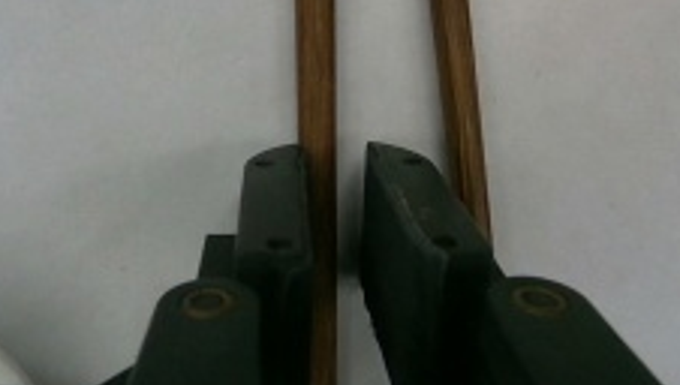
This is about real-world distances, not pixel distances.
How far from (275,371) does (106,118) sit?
0.178 feet

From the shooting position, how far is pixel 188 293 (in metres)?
0.068

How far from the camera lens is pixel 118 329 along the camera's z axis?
107 mm

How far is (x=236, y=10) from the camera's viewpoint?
0.344 feet

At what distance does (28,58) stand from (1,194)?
23mm

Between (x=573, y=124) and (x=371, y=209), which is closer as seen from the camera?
(x=371, y=209)

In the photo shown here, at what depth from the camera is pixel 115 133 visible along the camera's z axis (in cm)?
10.4

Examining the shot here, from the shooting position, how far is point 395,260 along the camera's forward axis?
0.268 ft

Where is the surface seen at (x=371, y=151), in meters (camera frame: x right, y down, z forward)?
(0.005, -0.006, 0.101)

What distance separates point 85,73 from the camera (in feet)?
0.335

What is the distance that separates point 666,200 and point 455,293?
0.065 meters

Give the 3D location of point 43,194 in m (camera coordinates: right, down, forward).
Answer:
(-0.049, 0.000, 0.103)

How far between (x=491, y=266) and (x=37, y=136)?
7.3cm

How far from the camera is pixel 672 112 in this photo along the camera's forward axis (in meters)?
0.118

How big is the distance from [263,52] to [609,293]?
73 mm

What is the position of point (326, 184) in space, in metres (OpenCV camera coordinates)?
(-0.002, -0.001, 0.098)

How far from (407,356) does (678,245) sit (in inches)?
2.64

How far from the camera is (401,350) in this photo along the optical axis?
81 millimetres

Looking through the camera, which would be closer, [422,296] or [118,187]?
[422,296]

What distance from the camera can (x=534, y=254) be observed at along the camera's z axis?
4.60 inches

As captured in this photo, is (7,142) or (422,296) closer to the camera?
(422,296)
